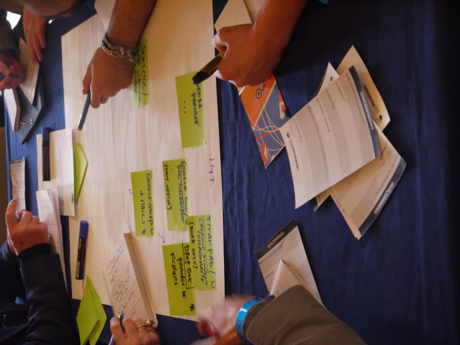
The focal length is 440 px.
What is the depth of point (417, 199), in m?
0.549
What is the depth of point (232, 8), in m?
0.698
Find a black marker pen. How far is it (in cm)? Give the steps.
Location: (81, 250)
Opposite edges: (79, 279), (84, 220)
Span in pixels = √((84 - 79)² + (279 - 220)²) = 59 px
True span ≈ 13.8 cm
Depth = focal length · true span / span in pixels = 440 · 13.8 / 59 = 102.9 cm
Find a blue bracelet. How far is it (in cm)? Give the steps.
Location: (243, 315)
Opposite edges: (236, 333), (253, 298)
Span in pixels = √((253 - 236)² + (333 - 298)²) = 39 px
True span ≈ 5.3 cm
Depth = focal length · true span / span in pixels = 440 · 5.3 / 39 = 59.8 cm
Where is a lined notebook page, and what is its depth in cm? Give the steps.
Location: (123, 284)
Opposite edges: (122, 236), (131, 318)
Span in pixels = √((131 - 122)² + (318 - 236)²) = 82 px
True span ≈ 17.1 cm
Depth = focal length · true span / span in pixels = 440 · 17.1 / 82 = 91.8 cm
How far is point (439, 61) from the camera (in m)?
0.531
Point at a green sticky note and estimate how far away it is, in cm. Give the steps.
Location: (202, 251)
Opposite edges: (200, 215), (205, 289)
Span in pixels = √((205 - 200)² + (289 - 215)²) = 74 px
True span ≈ 12.9 cm
Depth = focal length · true span / span in pixels = 440 · 12.9 / 74 = 76.7 cm
